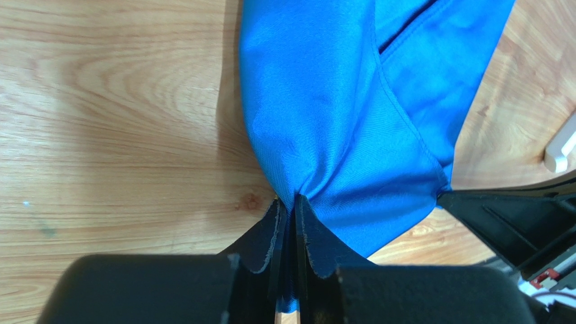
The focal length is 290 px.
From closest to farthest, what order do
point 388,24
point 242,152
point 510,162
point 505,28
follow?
point 242,152
point 388,24
point 505,28
point 510,162

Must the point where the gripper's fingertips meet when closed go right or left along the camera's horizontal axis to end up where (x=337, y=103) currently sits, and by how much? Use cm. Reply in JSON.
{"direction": "right", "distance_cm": 2.4}

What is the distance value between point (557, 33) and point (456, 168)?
0.713 ft

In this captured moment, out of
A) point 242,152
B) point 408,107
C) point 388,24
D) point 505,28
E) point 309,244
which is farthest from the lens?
point 505,28

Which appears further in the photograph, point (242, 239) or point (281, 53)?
point (281, 53)

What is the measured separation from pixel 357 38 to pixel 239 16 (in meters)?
0.060

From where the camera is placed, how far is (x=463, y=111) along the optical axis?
10.01 inches

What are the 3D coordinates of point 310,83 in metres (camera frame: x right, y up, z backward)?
(0.009, 0.040, -0.142)

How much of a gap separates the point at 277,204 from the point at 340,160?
0.066m

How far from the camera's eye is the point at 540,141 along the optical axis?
422mm

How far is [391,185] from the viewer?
0.221m

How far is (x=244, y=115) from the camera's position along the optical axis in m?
0.132

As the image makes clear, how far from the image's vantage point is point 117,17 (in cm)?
10.5

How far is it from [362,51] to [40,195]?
161 millimetres

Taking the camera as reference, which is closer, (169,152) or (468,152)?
(169,152)

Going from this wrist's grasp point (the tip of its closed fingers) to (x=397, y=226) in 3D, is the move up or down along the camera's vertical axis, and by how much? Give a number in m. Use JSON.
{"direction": "down", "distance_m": 0.029}

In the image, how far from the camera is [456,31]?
0.707ft

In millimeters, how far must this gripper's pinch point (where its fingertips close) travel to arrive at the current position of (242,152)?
35

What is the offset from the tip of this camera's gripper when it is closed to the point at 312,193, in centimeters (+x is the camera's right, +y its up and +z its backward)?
(1.2, 0.3, -1.0)

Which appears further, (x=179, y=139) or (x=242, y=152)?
(x=242, y=152)

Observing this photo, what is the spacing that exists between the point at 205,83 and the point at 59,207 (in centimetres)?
7.6

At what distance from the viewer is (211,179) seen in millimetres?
146

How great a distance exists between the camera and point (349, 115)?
162 mm

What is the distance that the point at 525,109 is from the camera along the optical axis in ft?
1.160

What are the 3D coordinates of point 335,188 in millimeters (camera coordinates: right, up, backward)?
(27, -15, -183)

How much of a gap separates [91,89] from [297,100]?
0.084m

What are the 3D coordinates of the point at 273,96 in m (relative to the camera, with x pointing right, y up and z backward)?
(-0.009, 0.031, -0.134)
